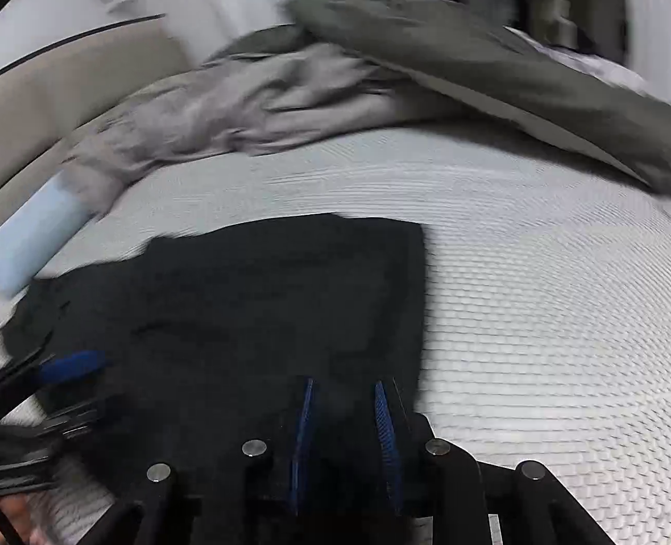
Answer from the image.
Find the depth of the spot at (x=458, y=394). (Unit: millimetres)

roughly 181 mm

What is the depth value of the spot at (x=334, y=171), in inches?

roughly 19.1 in

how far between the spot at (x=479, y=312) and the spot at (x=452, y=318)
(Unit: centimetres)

roughly 2.3 cm

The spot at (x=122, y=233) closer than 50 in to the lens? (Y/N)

Y

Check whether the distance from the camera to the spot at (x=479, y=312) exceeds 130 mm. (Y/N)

Y

